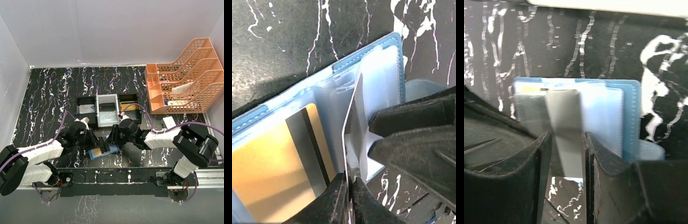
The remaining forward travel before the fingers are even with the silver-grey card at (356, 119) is 0.8 inches.
